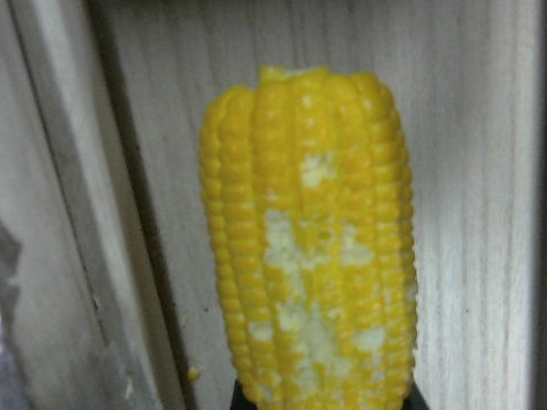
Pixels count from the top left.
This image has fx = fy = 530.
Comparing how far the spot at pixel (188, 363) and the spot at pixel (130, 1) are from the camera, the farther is the spot at pixel (188, 363).
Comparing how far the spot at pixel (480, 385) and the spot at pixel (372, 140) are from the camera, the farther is the spot at pixel (480, 385).
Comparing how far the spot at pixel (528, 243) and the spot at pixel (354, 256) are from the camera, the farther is the spot at pixel (528, 243).
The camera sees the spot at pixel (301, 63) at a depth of 6.5 in.
